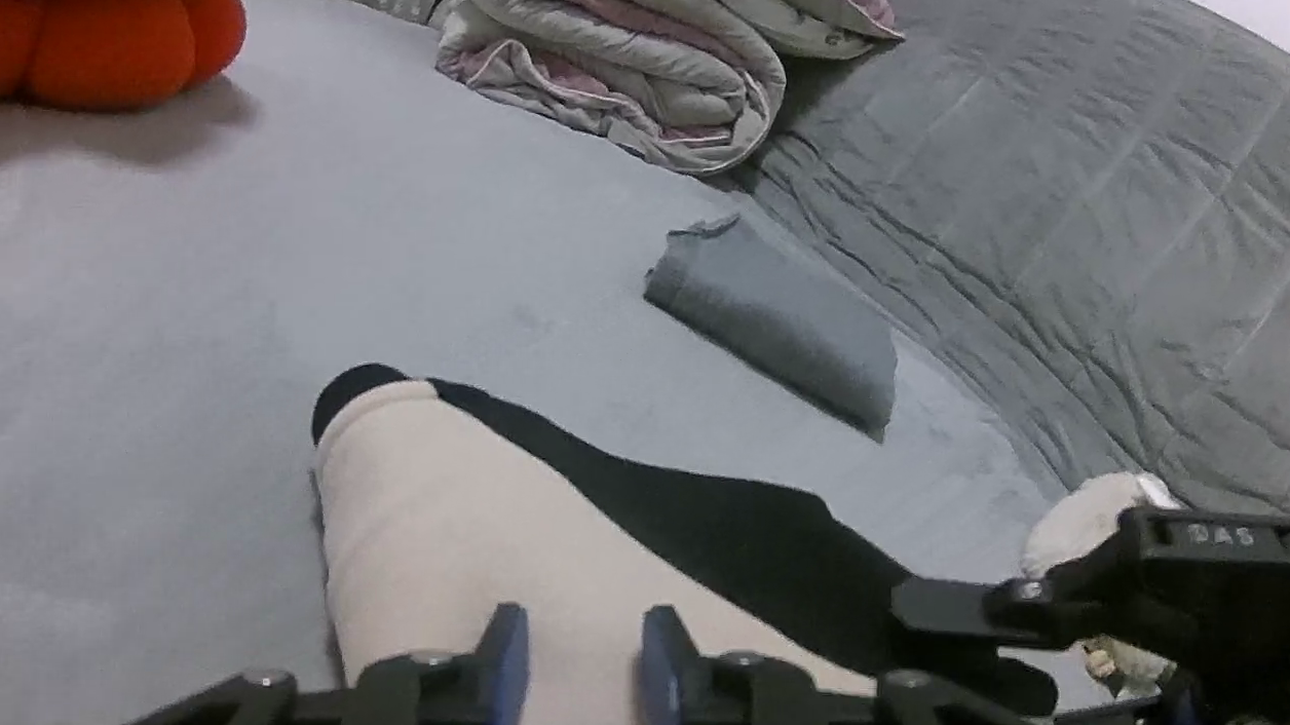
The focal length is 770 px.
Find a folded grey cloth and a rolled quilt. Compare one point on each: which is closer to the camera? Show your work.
Folded grey cloth: pixel (780, 326), depth ≈ 53.0 cm
Rolled quilt: pixel (610, 38), depth ≈ 96.1 cm
Depths: 53.0 < 96.1
Closer: folded grey cloth
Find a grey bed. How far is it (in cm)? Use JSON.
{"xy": [25, 336], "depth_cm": 21.9}
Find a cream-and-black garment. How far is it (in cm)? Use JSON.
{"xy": [487, 541], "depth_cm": 16.9}
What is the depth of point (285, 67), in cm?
65.8
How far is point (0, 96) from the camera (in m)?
0.338
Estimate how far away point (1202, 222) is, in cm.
62.9
